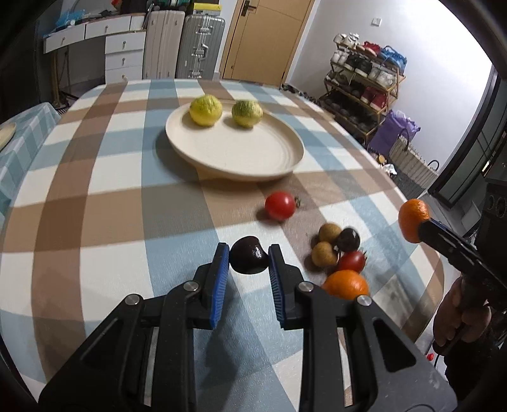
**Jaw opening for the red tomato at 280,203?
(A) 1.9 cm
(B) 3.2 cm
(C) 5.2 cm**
B

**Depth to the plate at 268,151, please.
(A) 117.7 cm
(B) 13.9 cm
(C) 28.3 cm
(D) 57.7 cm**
C

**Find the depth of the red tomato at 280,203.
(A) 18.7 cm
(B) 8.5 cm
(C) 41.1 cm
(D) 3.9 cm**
A

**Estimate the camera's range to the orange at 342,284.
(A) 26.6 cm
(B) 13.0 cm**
B

